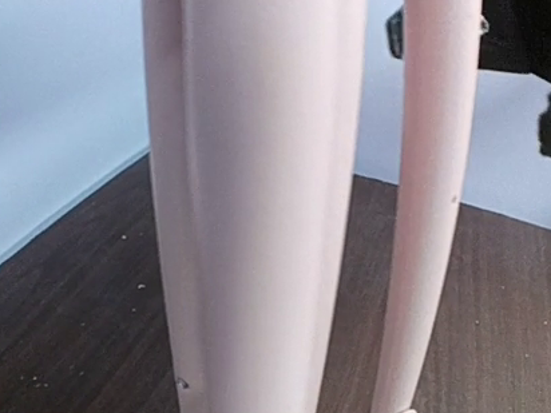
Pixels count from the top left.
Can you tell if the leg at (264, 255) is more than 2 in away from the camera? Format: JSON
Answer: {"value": false}
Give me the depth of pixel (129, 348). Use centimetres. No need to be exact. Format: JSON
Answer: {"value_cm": 35}
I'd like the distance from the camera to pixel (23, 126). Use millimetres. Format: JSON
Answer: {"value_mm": 451}
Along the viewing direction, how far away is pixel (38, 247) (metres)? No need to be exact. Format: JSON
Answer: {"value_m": 0.45}
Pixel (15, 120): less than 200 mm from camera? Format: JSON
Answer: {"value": false}
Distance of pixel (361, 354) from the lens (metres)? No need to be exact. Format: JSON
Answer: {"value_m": 0.36}
